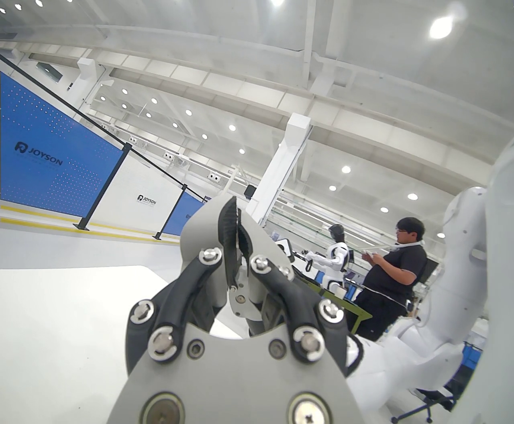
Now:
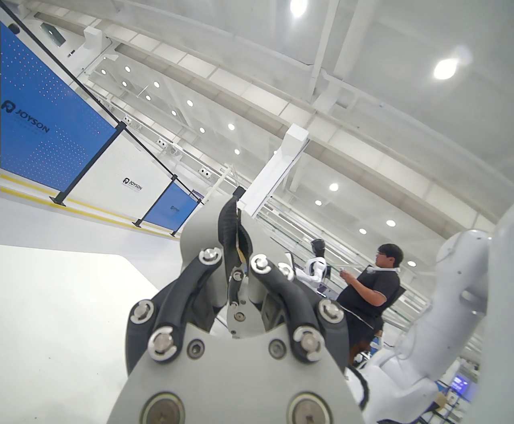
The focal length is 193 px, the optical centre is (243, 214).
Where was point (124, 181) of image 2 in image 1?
[139, 198]
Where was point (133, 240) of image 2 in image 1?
[155, 253]
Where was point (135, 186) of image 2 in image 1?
[149, 201]
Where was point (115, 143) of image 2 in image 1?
[124, 164]
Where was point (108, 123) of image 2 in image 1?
[115, 146]
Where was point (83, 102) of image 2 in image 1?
[88, 131]
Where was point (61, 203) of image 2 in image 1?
[84, 228]
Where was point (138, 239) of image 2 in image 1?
[160, 251]
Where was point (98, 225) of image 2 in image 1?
[121, 243]
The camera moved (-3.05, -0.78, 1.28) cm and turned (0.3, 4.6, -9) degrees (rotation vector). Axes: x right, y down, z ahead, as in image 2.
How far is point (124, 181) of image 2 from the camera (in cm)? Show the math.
In image 1: (139, 198)
Lens distortion: small
Without the rotation = (139, 198) rotated by (-0.3, -4.6, 9) degrees = (122, 180)
Parallax in x = 122 - 124 = -2 px, too small to triangulate
Depth ≈ 269.2 cm
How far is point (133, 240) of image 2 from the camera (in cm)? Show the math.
In image 1: (155, 253)
Lens distortion: small
Without the rotation = (155, 253) rotated by (-0.3, -4.6, 9) degrees = (130, 240)
Parallax in x = 130 - 133 = -3 px, too small to triangulate
Depth ≈ 268.9 cm
